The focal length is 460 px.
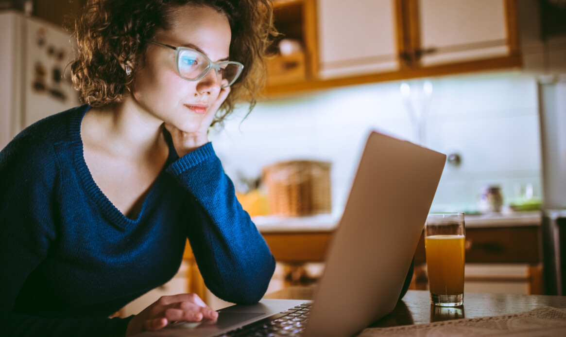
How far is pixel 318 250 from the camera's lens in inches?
79.0

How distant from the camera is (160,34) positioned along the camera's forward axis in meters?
0.93

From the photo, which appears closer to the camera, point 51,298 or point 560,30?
point 51,298

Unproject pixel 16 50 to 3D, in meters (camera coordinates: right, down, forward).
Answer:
(-1.36, -0.60, 2.34)

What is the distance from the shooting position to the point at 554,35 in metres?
2.15

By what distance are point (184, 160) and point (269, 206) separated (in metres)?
1.54

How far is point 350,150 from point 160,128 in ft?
5.47

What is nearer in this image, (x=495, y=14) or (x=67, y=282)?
(x=67, y=282)

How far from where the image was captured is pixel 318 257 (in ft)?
6.58

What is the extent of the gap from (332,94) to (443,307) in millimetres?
1977

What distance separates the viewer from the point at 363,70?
2.28 m

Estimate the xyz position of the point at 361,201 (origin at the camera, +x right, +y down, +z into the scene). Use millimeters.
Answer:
(82, 35, 479)

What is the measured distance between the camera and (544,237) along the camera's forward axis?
1842 mm

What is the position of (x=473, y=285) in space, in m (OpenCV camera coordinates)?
(0.74, 0.46, 1.78)

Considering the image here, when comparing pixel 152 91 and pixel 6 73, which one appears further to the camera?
pixel 6 73

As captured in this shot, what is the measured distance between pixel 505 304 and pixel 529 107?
177 centimetres

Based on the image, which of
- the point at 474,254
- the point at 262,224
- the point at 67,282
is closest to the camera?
the point at 67,282

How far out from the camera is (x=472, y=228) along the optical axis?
180cm

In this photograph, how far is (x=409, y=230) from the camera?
24.7 inches

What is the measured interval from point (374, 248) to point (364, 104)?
6.78 feet

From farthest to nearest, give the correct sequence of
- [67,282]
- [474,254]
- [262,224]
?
[262,224] → [474,254] → [67,282]

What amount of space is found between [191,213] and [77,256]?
26 centimetres

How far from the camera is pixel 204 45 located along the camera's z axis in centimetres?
92
